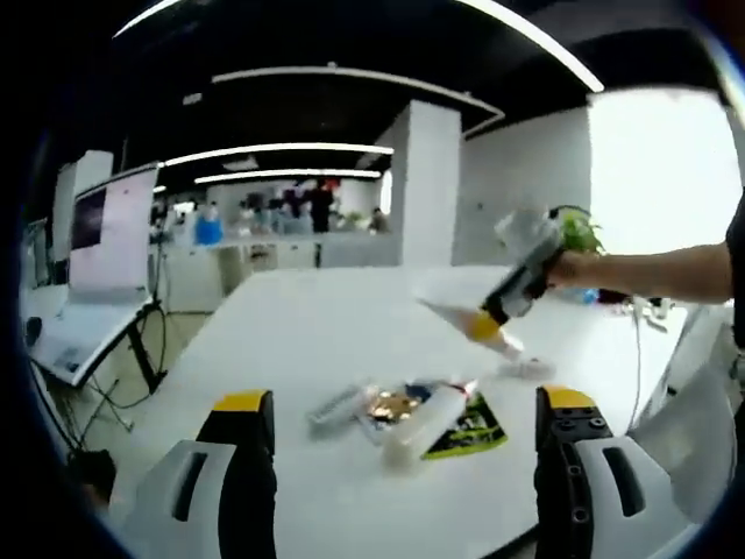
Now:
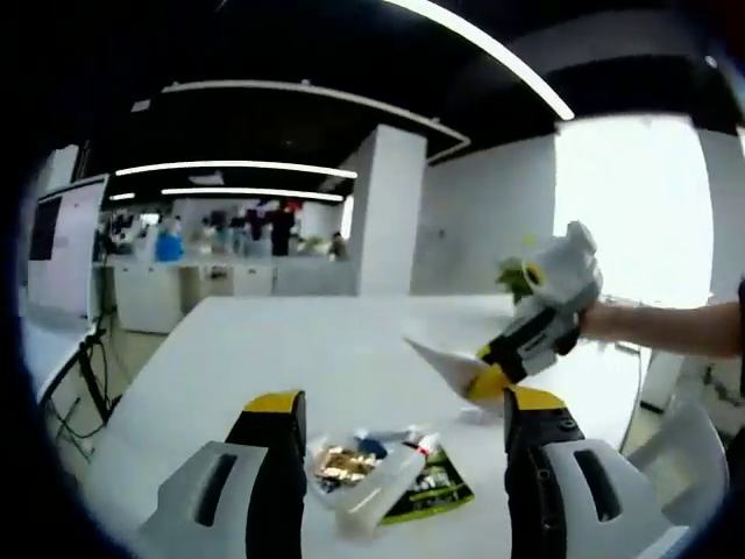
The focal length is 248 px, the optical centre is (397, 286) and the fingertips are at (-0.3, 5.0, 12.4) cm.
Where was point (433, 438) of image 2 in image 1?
[473, 385]
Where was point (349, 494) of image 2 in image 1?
[395, 432]
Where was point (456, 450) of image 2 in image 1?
[493, 396]
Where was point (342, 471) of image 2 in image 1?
[391, 411]
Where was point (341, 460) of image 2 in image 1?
[390, 402]
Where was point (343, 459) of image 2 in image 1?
[392, 401]
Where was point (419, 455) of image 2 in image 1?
[460, 400]
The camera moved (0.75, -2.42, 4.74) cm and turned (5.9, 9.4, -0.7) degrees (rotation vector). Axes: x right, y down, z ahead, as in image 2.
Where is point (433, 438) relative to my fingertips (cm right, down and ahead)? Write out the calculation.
In image 1: (473, 385)
Lens distortion: too large to triangulate
Depth ≈ 28.1 cm
Right of the camera ≈ 4.8 cm
Down from the camera ≈ 20.1 cm
Offset = (right, down, depth) − fingertips = (4.8, 20.1, 28.1) − (-0.3, 5.0, 12.4) = (5.1, 15.1, 15.7) cm
Is that point where the fingertips would close? no
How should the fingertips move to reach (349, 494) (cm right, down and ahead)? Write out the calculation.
In image 1: (395, 432)
Lens distortion: too large to triangulate
Depth ≈ 17.4 cm
Right of the camera ≈ -4.7 cm
Down from the camera ≈ 20.3 cm
Offset = (right, down, depth) − fingertips = (-4.7, 20.3, 17.4) − (-0.3, 5.0, 12.4) = (-4.4, 15.3, 5.0) cm
Is that point where the fingertips would close? no
